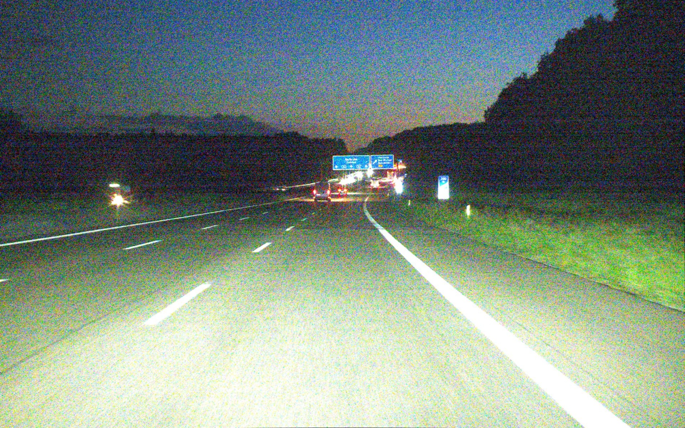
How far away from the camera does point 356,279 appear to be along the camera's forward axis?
22757 mm

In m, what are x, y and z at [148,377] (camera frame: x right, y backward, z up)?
(-1.59, -10.18, -1.39)

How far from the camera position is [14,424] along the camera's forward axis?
319 inches

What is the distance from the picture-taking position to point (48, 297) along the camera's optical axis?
17790mm

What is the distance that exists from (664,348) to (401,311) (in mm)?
4589

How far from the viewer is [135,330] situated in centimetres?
1380

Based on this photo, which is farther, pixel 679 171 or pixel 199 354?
pixel 679 171

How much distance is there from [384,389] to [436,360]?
74.7 inches

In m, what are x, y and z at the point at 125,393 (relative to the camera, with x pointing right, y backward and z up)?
(-1.66, -9.45, -1.41)

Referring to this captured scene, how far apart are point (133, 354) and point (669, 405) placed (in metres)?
5.02

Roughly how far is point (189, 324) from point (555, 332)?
4.29 m

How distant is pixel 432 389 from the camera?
32.4 feet

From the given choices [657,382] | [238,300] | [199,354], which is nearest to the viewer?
[657,382]

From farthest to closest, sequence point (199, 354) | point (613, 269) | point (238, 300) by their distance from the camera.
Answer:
point (613, 269) → point (238, 300) → point (199, 354)

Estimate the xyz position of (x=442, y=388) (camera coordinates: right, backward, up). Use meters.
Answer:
(0.83, -9.96, -1.45)

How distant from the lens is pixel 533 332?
46.0 ft

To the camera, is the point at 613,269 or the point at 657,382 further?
the point at 613,269

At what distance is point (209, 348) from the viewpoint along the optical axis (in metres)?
12.2

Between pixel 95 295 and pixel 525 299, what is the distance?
6496 mm

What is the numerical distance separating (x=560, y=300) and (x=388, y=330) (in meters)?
5.18

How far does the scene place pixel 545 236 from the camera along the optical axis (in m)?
34.3

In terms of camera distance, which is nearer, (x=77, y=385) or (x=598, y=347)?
(x=77, y=385)

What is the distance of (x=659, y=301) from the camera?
18.3 metres
